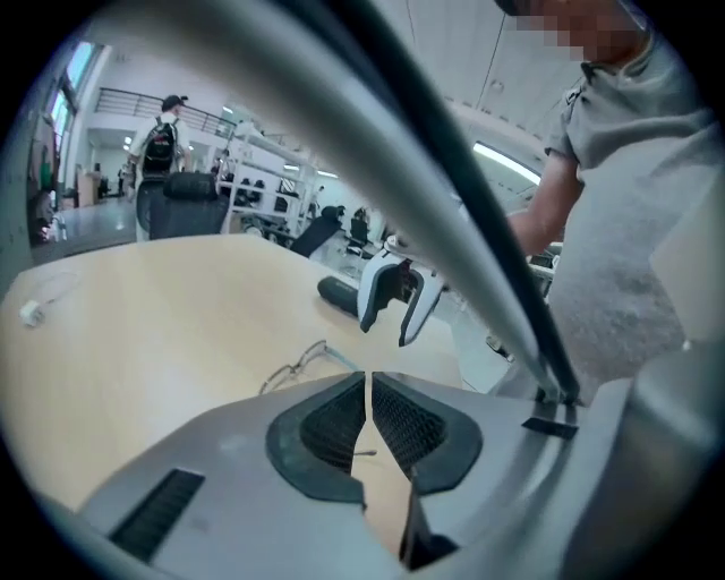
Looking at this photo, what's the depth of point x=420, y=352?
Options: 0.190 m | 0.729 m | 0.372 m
0.372 m
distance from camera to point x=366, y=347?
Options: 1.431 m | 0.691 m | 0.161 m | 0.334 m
0.334 m
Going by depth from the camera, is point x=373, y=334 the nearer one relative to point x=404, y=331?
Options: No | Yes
No
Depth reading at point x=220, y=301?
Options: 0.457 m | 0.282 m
0.282 m
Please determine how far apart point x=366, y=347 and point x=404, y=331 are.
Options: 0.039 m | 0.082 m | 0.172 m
0.172 m
